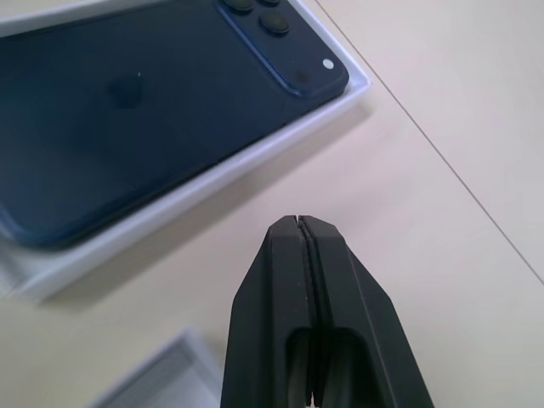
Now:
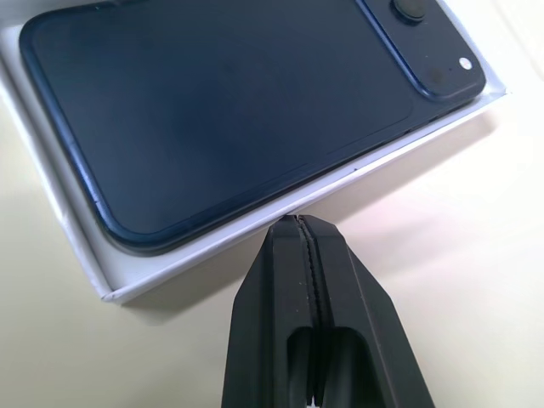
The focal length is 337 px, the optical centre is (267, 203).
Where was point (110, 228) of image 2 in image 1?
moved
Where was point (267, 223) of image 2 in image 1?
[115, 239]
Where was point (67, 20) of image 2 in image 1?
out of view
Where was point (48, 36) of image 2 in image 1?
out of view
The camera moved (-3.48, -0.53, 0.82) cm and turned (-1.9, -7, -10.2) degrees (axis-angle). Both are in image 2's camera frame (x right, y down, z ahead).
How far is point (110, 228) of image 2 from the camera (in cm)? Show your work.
In image 1: it moved, so can't triangulate
Depth by eye ≈ 9.1 cm
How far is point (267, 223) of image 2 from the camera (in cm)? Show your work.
In image 1: (115, 239)
Lens distortion: small
Corrected for the turn = (115, 239) rotated by (1.9, 7, 10.2) degrees = (159, 204)
Parallax in x = 159 − 267 = -108 px
Pixels from centre = 159 − 267 = -108 px
Depth = (focal length × move right − pixels from centre × move ahead) / parallax = (337 × (-3.48) − (-108) × 0.82) / (-108) = (-1172.76 − (-88.56)) / (-108) = -1084.2 / (-108) = 10.0 cm
